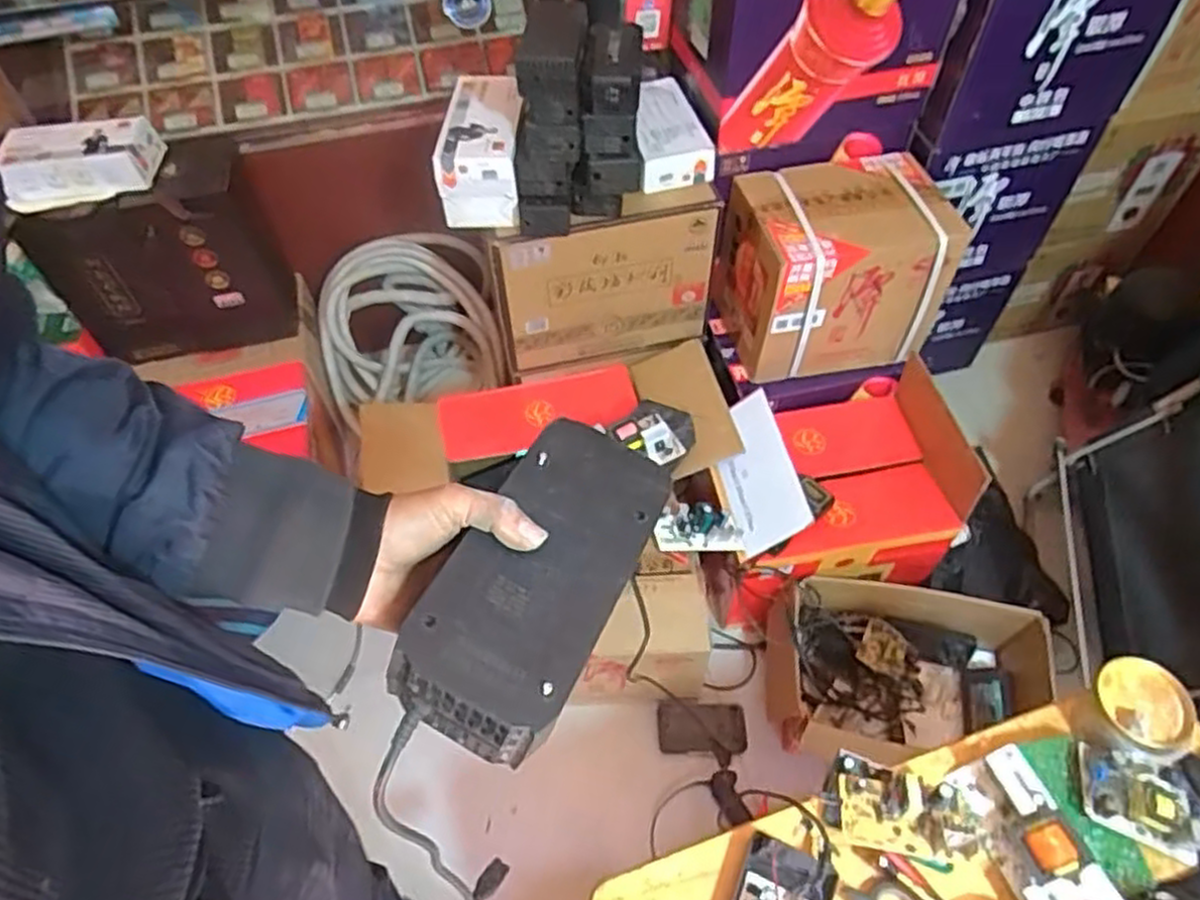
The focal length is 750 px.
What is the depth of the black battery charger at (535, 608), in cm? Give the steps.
Endpoints: (616, 438), (440, 734)
Actual span ≈ 21.9 cm
Span in pixels = √((616 - 440)² + (734 - 438)²) = 344 px
Depth = focal length × actual span / span in pixels = 750 × 21.9 / 344 = 47.7 cm
